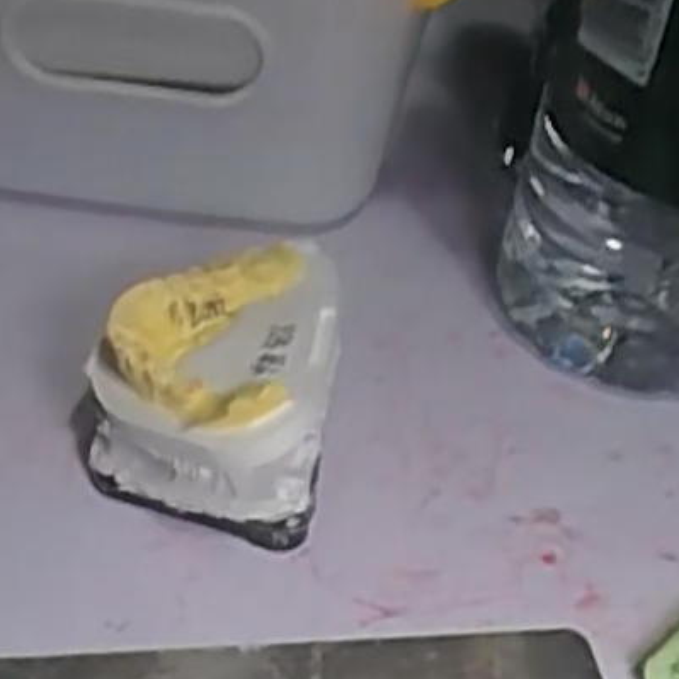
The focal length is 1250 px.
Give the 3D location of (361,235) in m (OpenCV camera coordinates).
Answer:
(0.008, -0.040, 0.487)

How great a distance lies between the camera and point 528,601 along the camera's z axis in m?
0.367

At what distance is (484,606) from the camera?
1.189 feet

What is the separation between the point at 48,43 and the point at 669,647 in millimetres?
265

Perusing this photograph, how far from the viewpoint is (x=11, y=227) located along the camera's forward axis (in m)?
0.453

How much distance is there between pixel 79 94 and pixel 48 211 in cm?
5.5

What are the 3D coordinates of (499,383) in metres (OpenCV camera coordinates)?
(0.054, 0.015, 0.433)

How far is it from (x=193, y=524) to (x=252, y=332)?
6.0cm

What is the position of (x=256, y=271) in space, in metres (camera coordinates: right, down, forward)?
(-0.024, -0.020, 0.364)

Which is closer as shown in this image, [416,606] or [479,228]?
[416,606]

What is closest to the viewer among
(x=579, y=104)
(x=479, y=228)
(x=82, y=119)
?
(x=579, y=104)

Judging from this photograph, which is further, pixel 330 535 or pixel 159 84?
pixel 159 84

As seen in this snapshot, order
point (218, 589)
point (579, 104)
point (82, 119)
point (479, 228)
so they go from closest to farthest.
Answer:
point (218, 589), point (579, 104), point (82, 119), point (479, 228)

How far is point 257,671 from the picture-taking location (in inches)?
13.09

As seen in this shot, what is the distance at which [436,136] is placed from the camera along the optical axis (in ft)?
1.792

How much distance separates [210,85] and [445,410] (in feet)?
0.441

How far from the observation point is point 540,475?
0.404 meters

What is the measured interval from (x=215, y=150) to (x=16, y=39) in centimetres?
7.9

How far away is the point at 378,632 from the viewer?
1.145 feet

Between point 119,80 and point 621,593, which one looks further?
point 119,80

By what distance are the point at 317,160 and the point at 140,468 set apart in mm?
151

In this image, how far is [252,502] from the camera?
35.8 cm

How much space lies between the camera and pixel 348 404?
415 millimetres
